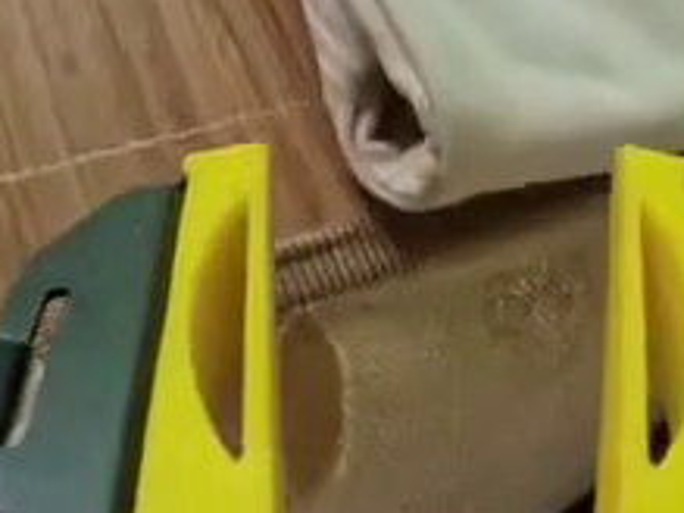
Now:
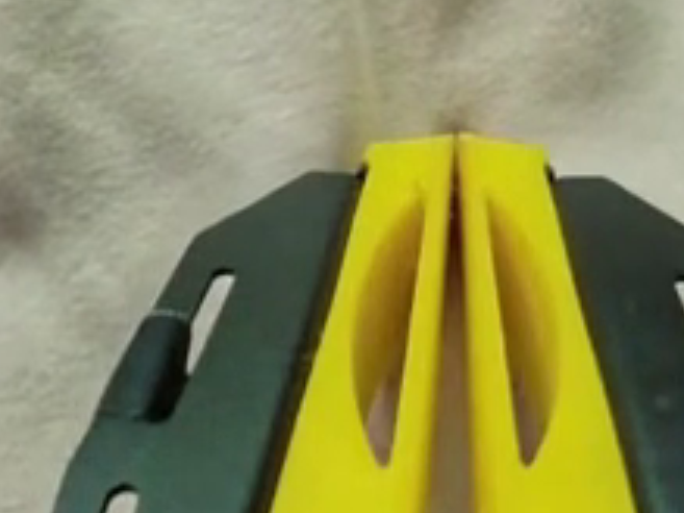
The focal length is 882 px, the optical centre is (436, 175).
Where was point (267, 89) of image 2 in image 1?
out of view
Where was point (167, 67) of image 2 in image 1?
out of view
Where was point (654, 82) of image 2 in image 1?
out of view
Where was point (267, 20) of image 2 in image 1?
out of view
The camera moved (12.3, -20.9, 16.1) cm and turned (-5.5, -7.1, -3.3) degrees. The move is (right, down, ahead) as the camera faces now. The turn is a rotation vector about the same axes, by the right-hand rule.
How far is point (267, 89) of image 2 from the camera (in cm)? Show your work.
In image 1: out of view, so can't triangulate
Depth by eye ≈ 15.9 cm
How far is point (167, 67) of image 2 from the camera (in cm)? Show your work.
In image 1: out of view, so can't triangulate
Depth by eye ≈ 15.6 cm
